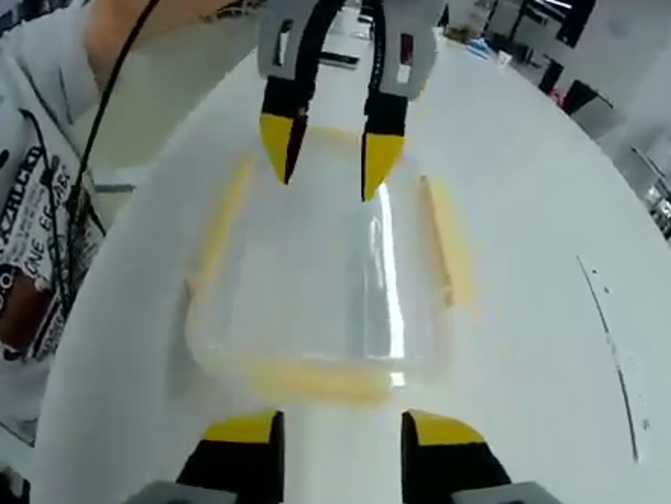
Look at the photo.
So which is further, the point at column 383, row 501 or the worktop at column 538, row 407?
the worktop at column 538, row 407
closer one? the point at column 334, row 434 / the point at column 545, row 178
the point at column 334, row 434
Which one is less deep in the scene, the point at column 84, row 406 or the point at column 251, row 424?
the point at column 251, row 424
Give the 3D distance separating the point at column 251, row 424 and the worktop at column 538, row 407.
25.2 centimeters
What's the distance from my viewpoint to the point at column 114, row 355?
18.5 centimeters
